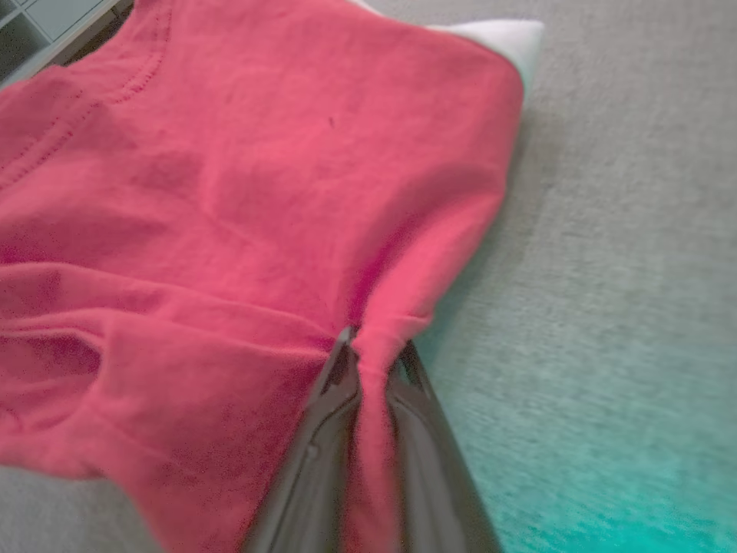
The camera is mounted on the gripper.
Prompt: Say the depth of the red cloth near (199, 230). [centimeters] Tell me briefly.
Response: The camera is 12.4cm from the red cloth near (199, 230).

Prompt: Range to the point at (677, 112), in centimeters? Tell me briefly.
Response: Looks like 11.0cm.

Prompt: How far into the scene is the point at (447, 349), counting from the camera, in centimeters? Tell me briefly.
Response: Depth: 9.6cm.

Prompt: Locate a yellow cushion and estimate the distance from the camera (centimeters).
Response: I don't see any yellow cushion in this image.

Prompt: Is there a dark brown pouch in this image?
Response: No

